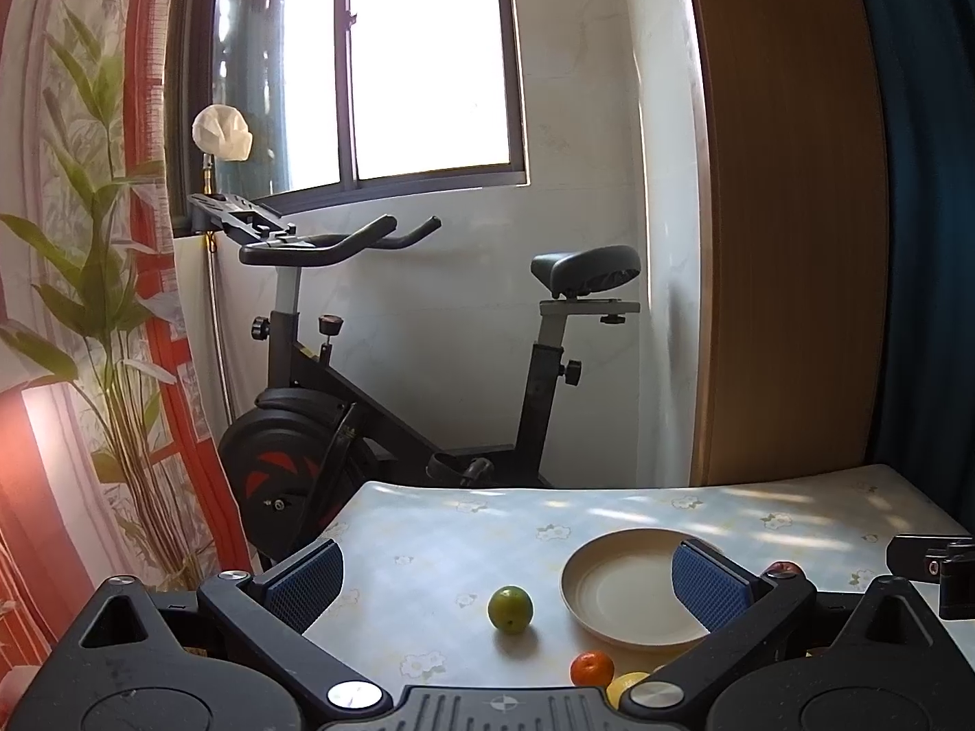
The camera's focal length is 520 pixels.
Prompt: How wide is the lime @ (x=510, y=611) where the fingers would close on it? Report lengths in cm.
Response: 4.5 cm or so.

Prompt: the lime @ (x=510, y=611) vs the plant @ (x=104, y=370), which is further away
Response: The plant is farther.

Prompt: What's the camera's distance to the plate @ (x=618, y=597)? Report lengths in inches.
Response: About 20.7 in.

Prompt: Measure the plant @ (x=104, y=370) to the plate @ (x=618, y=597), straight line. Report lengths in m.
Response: Somewhere around 0.762 m.

